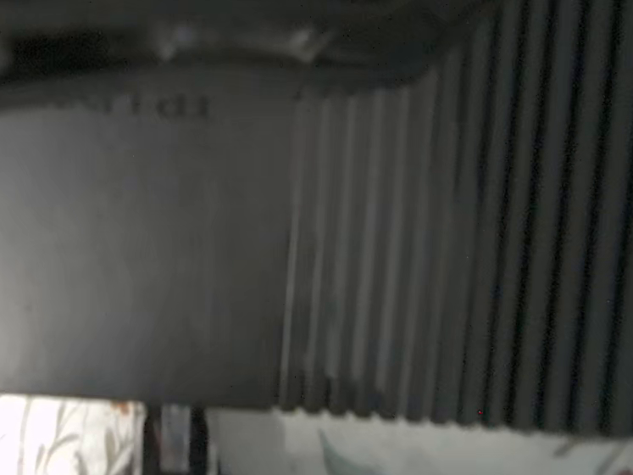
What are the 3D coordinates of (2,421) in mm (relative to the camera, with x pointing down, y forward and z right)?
(29, 89, -53)

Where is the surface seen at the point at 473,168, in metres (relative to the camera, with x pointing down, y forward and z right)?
(-0.008, 0.070, 0.016)

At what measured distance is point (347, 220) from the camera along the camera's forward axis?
0.067m

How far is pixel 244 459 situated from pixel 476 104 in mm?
65

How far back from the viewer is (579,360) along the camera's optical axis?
0.076 m

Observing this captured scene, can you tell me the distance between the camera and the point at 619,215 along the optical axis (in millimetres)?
76

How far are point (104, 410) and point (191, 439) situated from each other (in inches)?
0.73

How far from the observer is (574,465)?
11.3cm

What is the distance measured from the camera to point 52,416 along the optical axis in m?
0.091

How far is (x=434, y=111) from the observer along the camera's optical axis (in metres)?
0.068

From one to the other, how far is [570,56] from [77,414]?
84mm

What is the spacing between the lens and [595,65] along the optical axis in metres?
0.071

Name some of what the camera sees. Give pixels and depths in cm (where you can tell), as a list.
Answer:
- plug (172, 437): 8.4 cm
- ribbed black switch (123, 261)

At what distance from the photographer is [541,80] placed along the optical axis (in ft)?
0.235
